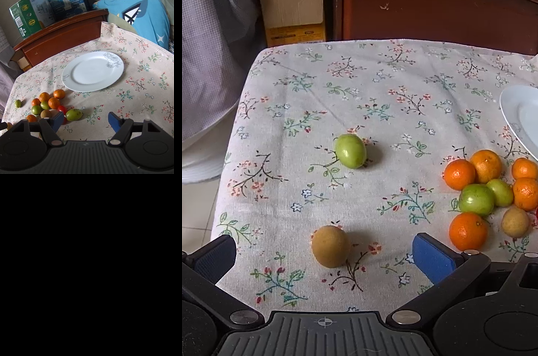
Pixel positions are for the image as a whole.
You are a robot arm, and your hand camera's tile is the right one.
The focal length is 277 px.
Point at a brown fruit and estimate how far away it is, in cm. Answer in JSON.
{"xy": [330, 246], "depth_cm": 18.4}
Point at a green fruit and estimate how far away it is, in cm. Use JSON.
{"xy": [350, 150], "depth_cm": 24.6}
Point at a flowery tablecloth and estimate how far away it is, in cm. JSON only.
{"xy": [399, 92], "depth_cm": 34.1}
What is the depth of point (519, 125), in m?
0.290
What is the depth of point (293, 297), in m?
0.180
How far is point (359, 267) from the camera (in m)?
0.196
